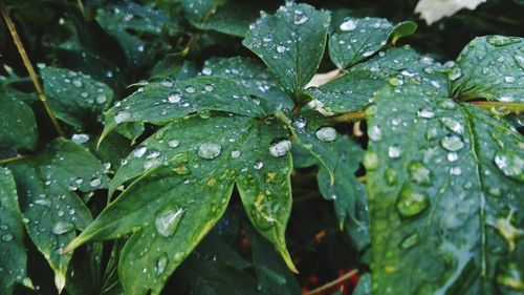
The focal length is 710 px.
How far is the surface at (466, 166) to the surface at (198, 162)? Measure in centimetres. Tell me briefly.
=> I get 8.4 cm.
How far is the water droplet @ (411, 202) from where the picture was taken? Measure in centimetres. Tell me briefly.
=> It's about 19.9 cm away.
Out of the wet leaf @ (57, 197) and the surface at (502, 190), which is closer in? Tell me briefly.
=> The surface at (502, 190) is closer to the camera.
quick check: the surface at (466, 166) or the green leaf @ (181, 102) closer to cam? Tell me briefly.
=> The surface at (466, 166) is nearer.
Let me know the depth of the surface at (198, 162). Measure in centimetres. Tell me briefly.
=> 23.2 cm, roughly.
Can you measure the water droplet @ (411, 202) to the wet leaf @ (57, 197)? Measure in centimetres. Tell me briefly.
=> Best guess: 14.2 cm.
